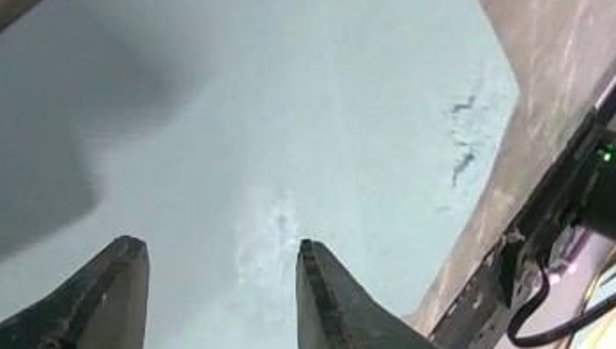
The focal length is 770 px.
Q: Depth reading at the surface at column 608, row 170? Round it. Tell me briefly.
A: I'd say 49 cm.
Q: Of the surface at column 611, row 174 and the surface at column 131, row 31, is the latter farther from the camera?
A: no
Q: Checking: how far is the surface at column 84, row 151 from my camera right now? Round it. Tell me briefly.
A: Somewhere near 15 cm.
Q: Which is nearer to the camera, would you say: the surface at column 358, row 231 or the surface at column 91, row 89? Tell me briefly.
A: The surface at column 91, row 89, by the look of it.
